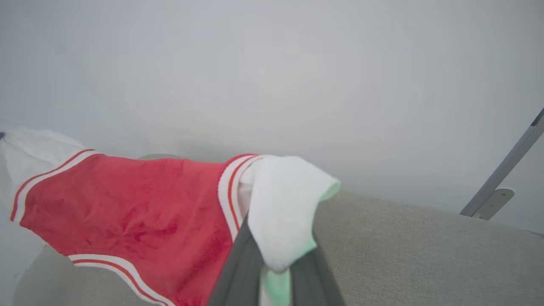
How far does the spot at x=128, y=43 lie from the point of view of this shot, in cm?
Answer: approximately 56.1 cm
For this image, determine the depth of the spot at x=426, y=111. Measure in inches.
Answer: approximately 16.0 in
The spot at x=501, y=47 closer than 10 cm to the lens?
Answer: no
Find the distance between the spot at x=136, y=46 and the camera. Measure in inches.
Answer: approximately 22.0 in
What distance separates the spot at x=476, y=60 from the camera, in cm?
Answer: approximately 32.3 cm
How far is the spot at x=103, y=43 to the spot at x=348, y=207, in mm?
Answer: approximately 786 mm
